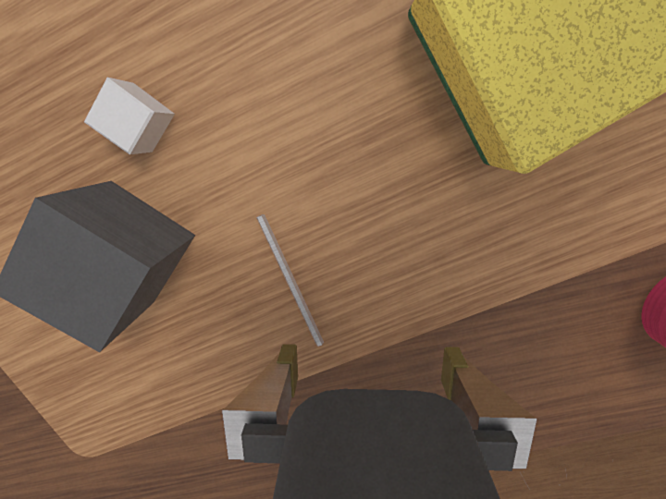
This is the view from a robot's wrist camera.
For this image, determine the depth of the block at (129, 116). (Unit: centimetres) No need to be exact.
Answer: 14
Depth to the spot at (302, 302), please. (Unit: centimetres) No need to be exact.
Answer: 18
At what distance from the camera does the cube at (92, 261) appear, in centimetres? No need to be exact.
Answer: 13
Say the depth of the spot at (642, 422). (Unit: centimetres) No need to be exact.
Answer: 21
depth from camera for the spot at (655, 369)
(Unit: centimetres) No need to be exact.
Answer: 19
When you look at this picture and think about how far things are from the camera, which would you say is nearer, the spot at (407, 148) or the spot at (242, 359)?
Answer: spot at (407, 148)
